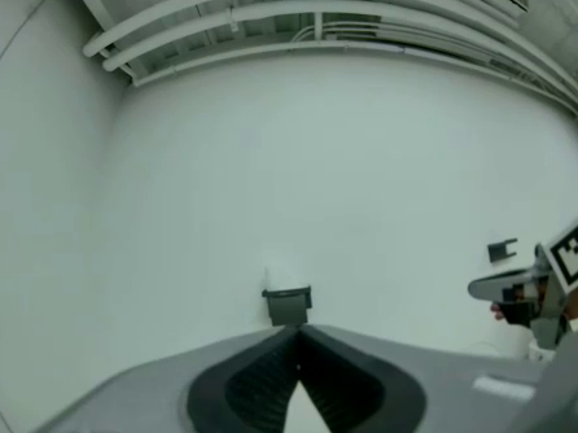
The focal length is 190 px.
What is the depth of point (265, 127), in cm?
100.9
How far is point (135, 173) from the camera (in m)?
0.992
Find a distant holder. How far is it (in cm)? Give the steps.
Location: (288, 305)
Opposite edges: (267, 308), (309, 306)
Apparent size = √((309 − 267)² + (308 − 306)²) = 42 px
Real size ≈ 16.4 cm
Depth = focal length × real size ÷ apparent size = 190 × 16.4 ÷ 42 = 74.2 cm
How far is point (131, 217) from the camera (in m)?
0.931
